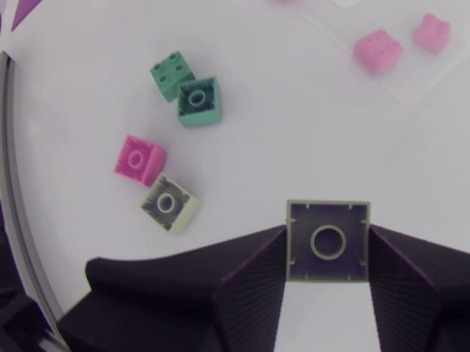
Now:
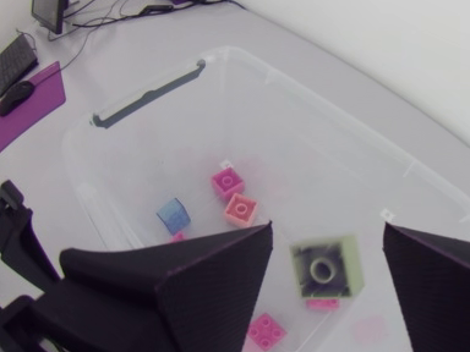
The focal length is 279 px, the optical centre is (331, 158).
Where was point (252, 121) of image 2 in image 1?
out of view
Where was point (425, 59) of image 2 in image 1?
out of view
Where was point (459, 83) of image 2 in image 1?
out of view
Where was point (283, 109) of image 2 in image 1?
out of view
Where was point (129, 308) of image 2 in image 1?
on the gripper
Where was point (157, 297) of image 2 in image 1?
on the gripper
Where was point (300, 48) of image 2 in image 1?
out of view
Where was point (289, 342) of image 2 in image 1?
[400, 72]
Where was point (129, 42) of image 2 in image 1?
out of view
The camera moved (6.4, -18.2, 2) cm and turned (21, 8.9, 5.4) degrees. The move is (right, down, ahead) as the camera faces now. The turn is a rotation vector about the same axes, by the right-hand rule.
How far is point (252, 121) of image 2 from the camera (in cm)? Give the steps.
Same point in image 1: out of view, so can't triangulate
Estimated depth ≈ 26.9 cm
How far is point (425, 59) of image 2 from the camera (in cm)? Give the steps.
Same point in image 1: out of view, so can't triangulate
Estimated depth ≈ 50.0 cm
